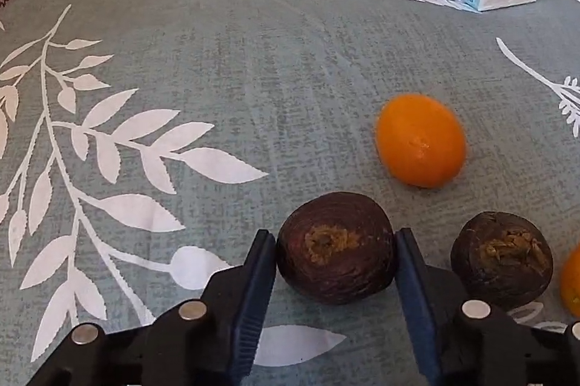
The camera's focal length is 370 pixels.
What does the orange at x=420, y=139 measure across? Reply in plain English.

My estimate is 0.042 m.

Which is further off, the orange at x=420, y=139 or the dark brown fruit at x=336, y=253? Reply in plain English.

That would be the orange.

